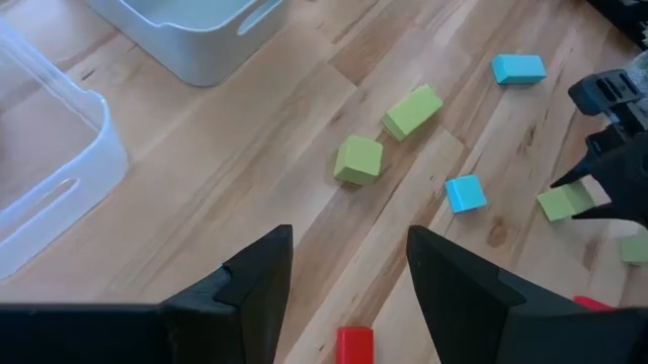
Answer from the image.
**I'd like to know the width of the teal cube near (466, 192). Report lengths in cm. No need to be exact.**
About 3 centimeters

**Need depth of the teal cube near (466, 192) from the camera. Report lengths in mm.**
About 310 millimeters

